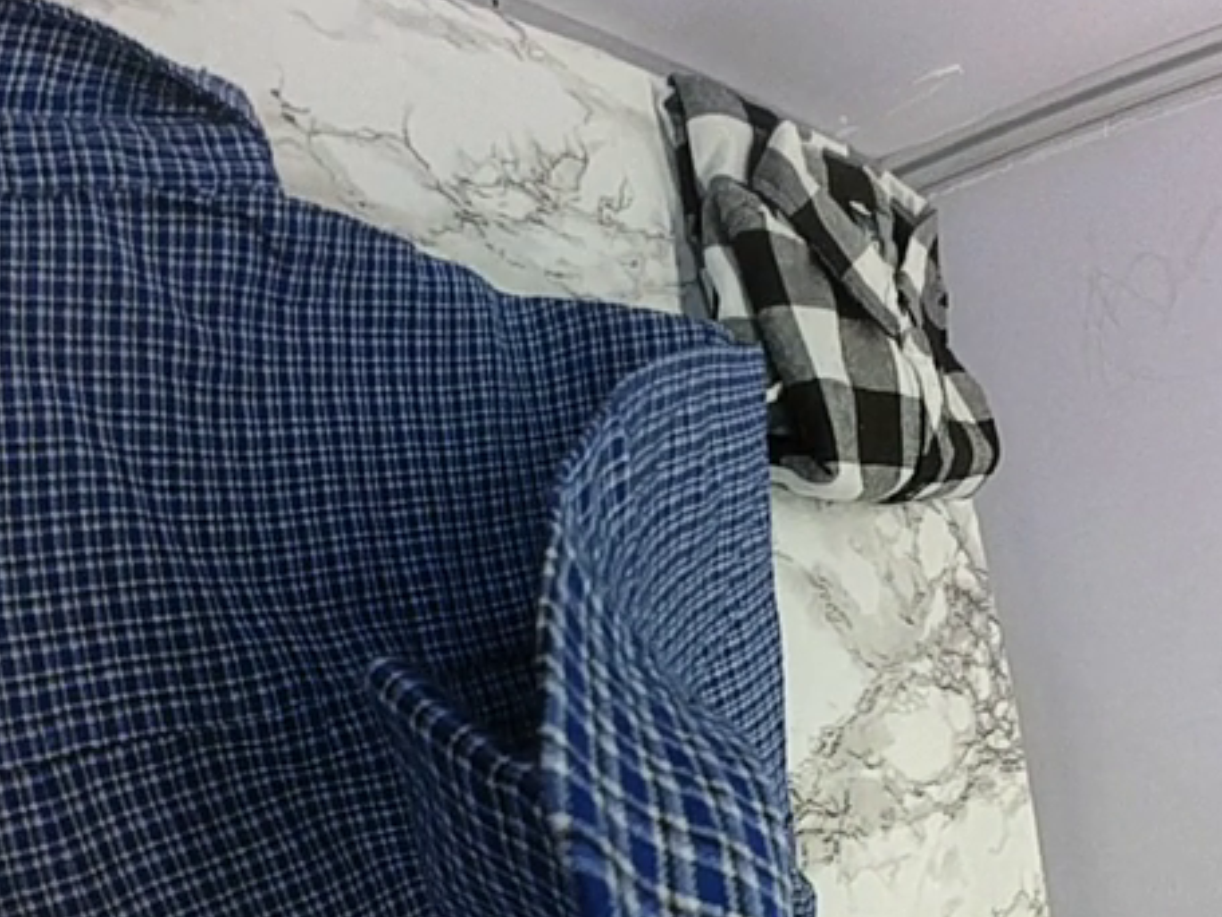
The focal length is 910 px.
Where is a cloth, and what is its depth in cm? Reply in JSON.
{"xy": [813, 242], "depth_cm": 39.7}
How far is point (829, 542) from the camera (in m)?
0.45
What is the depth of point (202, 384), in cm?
21.3
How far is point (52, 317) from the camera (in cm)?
18.0
